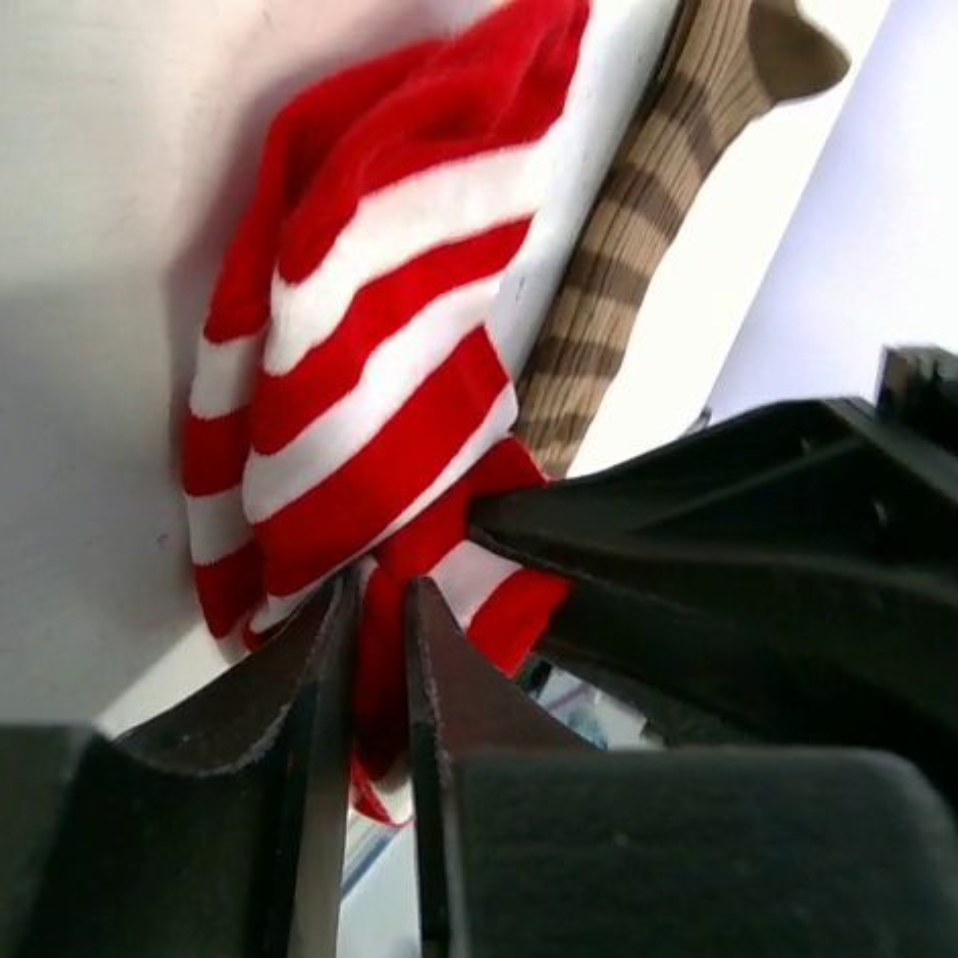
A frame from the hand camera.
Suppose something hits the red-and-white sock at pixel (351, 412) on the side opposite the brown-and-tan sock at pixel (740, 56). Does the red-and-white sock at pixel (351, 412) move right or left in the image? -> right
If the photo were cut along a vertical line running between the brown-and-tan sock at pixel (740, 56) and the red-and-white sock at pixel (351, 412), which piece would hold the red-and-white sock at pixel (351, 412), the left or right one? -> left
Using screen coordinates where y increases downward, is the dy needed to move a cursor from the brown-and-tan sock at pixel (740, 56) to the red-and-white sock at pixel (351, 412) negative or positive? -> positive
